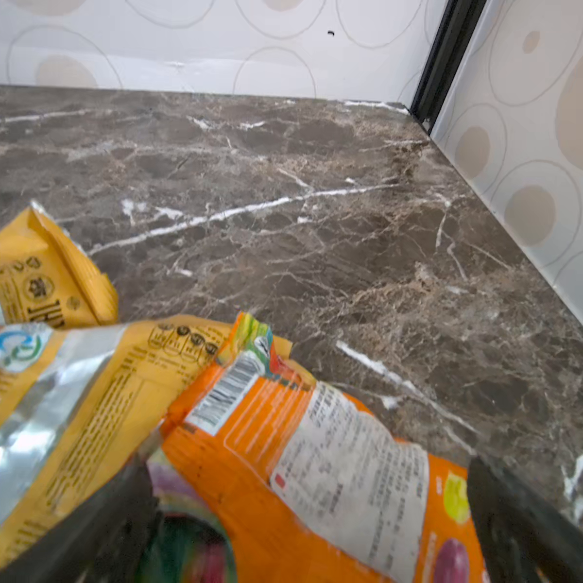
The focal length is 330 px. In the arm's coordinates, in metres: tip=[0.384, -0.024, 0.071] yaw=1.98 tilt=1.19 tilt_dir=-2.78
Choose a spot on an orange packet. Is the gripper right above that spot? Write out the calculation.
Orange packet: at (300, 454)
Where the gripper would land: (305, 489)
Offset right in the image ≈ -0.002 m
Offset up in the image ≈ 0.011 m
Image right, in the arm's axes = (cos(yaw), sin(yaw)) = (cos(1.98), sin(1.98)) = (-0.398, 0.917)
Image up, in the arm's axes = (-sin(yaw), cos(yaw)) = (-0.917, -0.398)
Move = offset right * image right + offset up * image up = -0.002 * (-0.398, 0.917) + 0.011 * (-0.917, -0.398) = (-0.009, -0.006) m
New position = tip + move = (0.384, -0.024) + (-0.009, -0.006) = (0.375, -0.030) m
Distance to move = sqrt((-0.009)^2 + (-0.006)^2) = 0.011 m
Lined up (within 0.02 m)? 0.011 < 0.02, so yes
